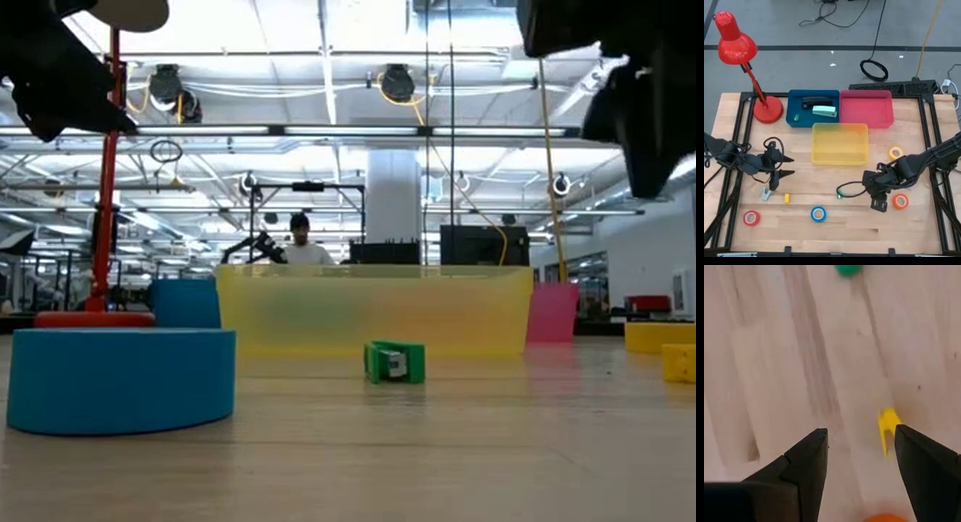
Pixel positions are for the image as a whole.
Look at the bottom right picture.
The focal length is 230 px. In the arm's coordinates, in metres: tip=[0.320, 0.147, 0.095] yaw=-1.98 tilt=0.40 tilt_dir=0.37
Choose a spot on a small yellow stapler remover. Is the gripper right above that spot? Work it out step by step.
Small yellow stapler remover: at (887, 429)
Where the gripper would land: (881, 408)
Error right in the picture: about 0.006 m
Error up in the picture: about -0.015 m
Picture right, in the arm's axes = (cos(yaw), sin(yaw)) = (cos(-1.98), sin(-1.98)) = (-0.398, -0.917)
Picture up, in the arm's axes = (-sin(yaw), cos(yaw)) = (0.917, -0.398)
Move = error right * picture right + error up * picture up = 0.006 * (-0.398, -0.917) + (-0.015) * (0.917, -0.398) = (-0.016, 0.000) m
Target = tip + move = (0.320, 0.147) + (-0.016, 0.000) = (0.304, 0.147) m
Distance to move = sqrt((-0.016)^2 + 0.000^2) = 0.016 m
Lined up (within 0.02 m)? 0.016 < 0.02, so yes
